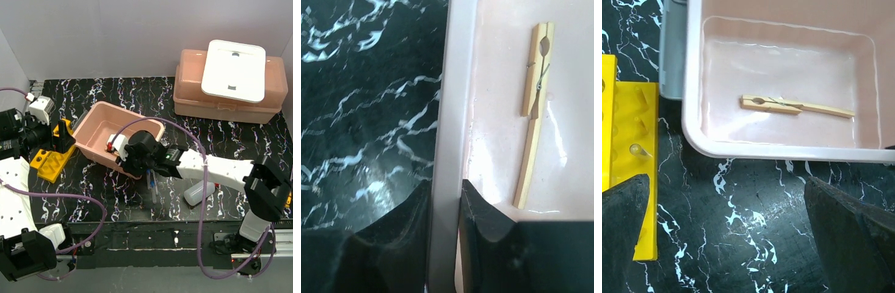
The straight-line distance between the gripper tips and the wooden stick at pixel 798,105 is 27.1 centimeters.
